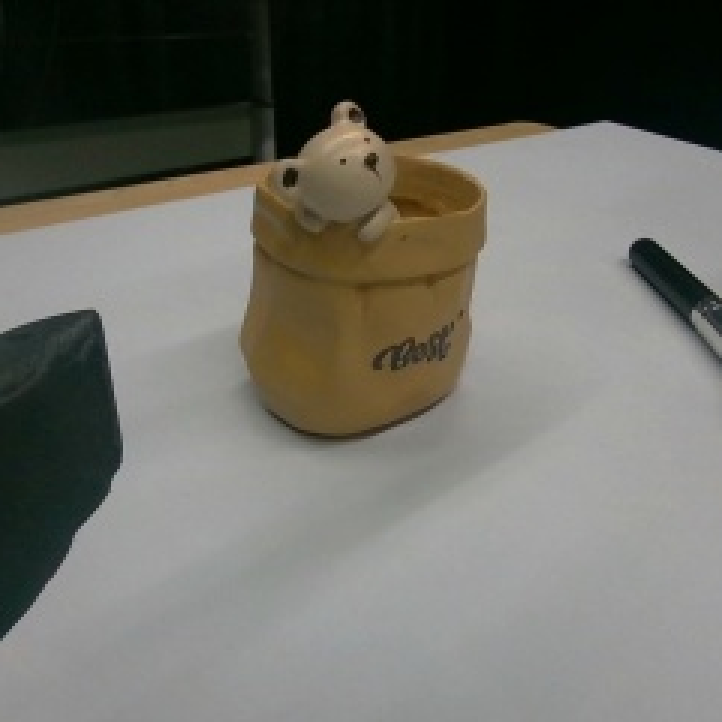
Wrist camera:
How far does the brush handle near [696, 308] sit from the cup near [365, 308], in centimeters? Just the number.
Answer: 18.0
I'd like to know the width of the cup. Report lengths in centimeters. Just the number.
Answer: 7.3
What's the depth to the cup, in centimeters? Just the number.
Answer: 20.1
In this picture, how far from the camera is the brush handle, in centimeters? Just the number.
Answer: 30.2
